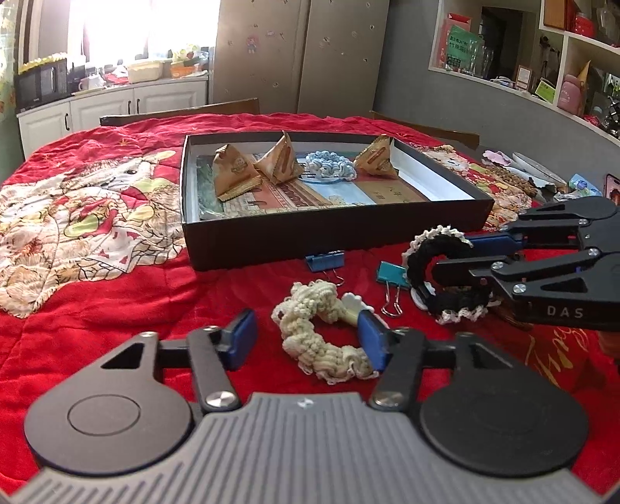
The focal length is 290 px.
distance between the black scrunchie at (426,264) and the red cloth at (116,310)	21.6 cm
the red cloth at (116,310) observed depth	15.3 cm
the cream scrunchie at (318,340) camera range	14.2 cm
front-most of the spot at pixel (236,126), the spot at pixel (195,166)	the spot at pixel (195,166)
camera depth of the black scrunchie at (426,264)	19.7 cm
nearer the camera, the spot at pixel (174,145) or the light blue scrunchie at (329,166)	the light blue scrunchie at (329,166)
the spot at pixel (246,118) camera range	56.3 cm
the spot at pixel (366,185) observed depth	34.1 cm
